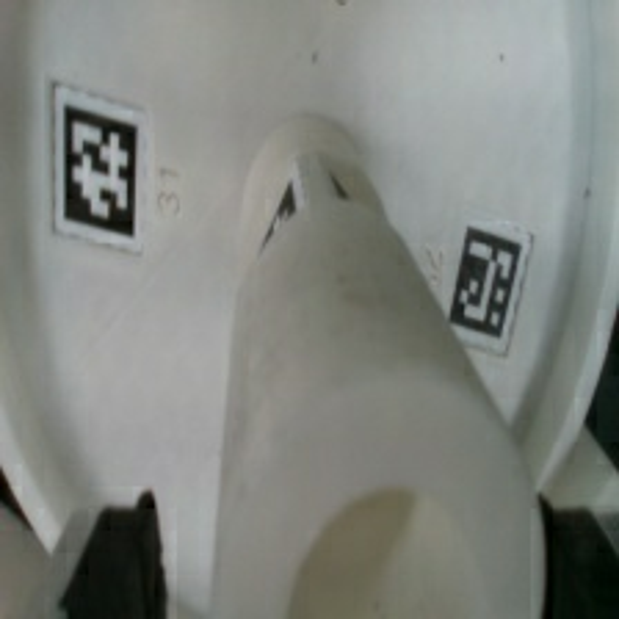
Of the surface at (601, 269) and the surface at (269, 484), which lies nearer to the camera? The surface at (269, 484)
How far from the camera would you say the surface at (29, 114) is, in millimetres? 122 mm
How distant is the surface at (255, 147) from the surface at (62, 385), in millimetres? 77 mm
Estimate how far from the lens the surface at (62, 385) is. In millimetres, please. 142 mm
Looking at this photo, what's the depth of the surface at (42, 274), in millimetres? 133 mm
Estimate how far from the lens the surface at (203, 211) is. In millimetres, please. 134 mm
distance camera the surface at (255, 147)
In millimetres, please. 131 mm
